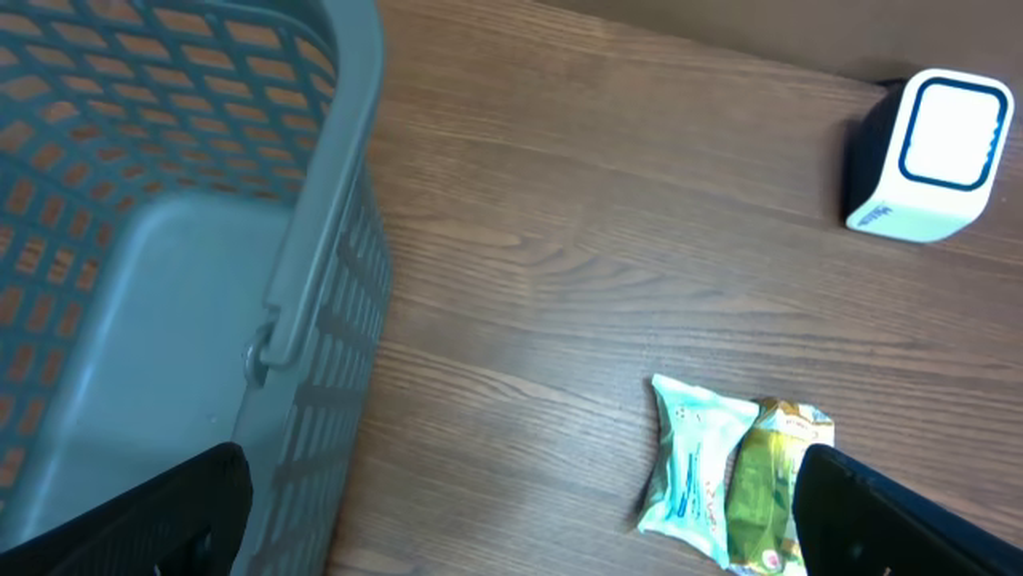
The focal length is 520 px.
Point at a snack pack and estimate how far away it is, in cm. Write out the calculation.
Position in the image: (708, 418)
Edges: (677, 537), (706, 391)
Apparent size = √((706 - 677)² + (537 - 391)²) = 149 px
Actual size ≈ 11.6 cm
Depth = focal length × actual size / apparent size = 520 × 11.6 / 149 = 40.5 cm
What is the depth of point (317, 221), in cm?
17.9
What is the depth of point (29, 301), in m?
0.369
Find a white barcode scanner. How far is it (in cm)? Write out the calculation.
Position in the image: (924, 154)
Edges: (904, 239), (946, 71)
Apparent size = √((946 - 904)² + (239 - 71)²) = 173 px
Actual size ≈ 14.0 cm
Depth = focal length × actual size / apparent size = 520 × 14.0 / 173 = 42.1 cm
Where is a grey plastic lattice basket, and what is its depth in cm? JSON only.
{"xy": [197, 261], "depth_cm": 45.5}
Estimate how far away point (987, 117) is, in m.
0.421
